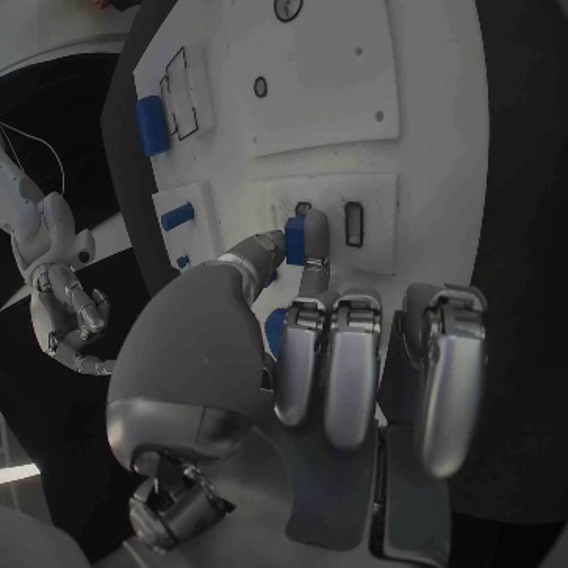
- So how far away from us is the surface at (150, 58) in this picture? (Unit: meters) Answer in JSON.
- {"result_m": 0.172}
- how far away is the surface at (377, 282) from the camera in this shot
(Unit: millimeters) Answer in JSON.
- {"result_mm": 138}
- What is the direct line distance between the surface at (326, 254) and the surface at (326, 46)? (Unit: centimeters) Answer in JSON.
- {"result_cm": 9.7}
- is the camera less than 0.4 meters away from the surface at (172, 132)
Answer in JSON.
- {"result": true}
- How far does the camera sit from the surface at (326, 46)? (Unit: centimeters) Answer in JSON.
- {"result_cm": 8.5}
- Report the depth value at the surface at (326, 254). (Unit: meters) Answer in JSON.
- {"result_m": 0.126}
